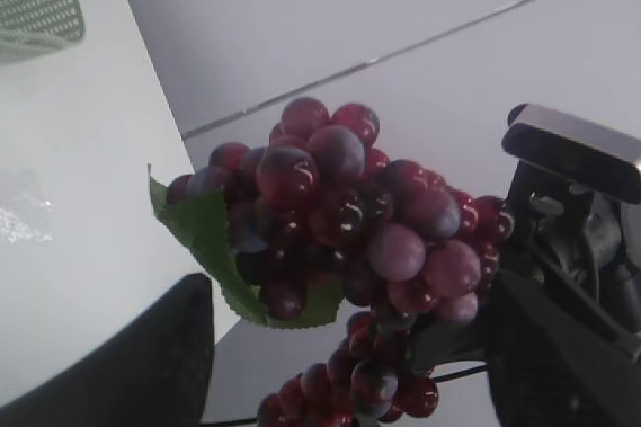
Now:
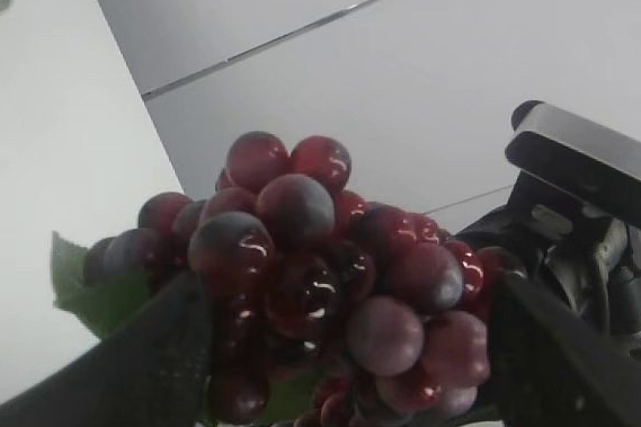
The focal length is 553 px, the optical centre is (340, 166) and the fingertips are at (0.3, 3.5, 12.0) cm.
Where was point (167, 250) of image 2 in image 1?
[234, 183]
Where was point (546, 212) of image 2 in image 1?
[542, 200]
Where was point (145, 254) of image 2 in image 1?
[219, 184]
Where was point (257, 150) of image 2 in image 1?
[306, 109]
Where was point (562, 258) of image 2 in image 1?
[556, 235]
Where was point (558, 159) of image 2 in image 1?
[545, 145]
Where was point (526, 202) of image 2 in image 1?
[524, 191]
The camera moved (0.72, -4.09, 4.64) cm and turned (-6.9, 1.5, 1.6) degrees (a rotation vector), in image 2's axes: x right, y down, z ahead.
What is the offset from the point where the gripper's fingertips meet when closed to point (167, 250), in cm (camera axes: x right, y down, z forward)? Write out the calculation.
Same point in image 1: (234, 183)
Lens distortion: small
With the camera's turn undone = (234, 183) rotated by (6.9, -1.5, -1.6) degrees = (218, 119)
Parallax in y = 119 - 250 = -131 px
Pixels from centre = 119 - 166 = -47 px
Depth = (focal length * move down - pixels from centre * move ahead) / parallax = (553 * (-4.09) - (-47) * 4.64) / (-131) = (-2261.77 - (-218.08)) / (-131) = -2043.69 / (-131) = 15.6 cm
Right of the camera = (x - centre x) * depth / focal length = (167 - 340) * 15.6 / 553 = -4.9 cm
Down from the camera = (y - centre y) * depth / focal length = (250 - 166) * 15.6 / 553 = 2.4 cm
From the fingertips = (right, down, depth) - fingertips = (-4.9, 2.4, 15.6) - (0.3, 3.5, 12.0) = (-5.2, -1.1, 3.6) cm
Between the fingers? no
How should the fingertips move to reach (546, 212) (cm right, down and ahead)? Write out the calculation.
Same point in image 1: (542, 200)
Lens distortion: small
With the camera's turn undone = (542, 200) rotated by (6.9, -1.5, -1.6) degrees = (526, 128)
Parallax in y = 128 - 212 = -84 px
Pixels from centre = 128 - 166 = -38 px
Depth = (focal length * move down - pixels from centre * move ahead) / parallax = (553 * (-4.09) - (-38) * 4.64) / (-84) = (-2261.77 - (-176.32)) / (-84) = -2085.45 / (-84) = 24.8 cm
Right of the camera = (x - centre x) * depth / focal length = (546 - 340) * 24.8 / 553 = 9.2 cm
Down from the camera = (y - centre y) * depth / focal length = (212 - 166) * 24.8 / 553 = 2.1 cm
From the fingertips = (right, down, depth) - fingertips = (9.2, 2.1, 24.8) - (0.3, 3.5, 12.0) = (8.9, -1.4, 12.8) cm
Between the fingers? no
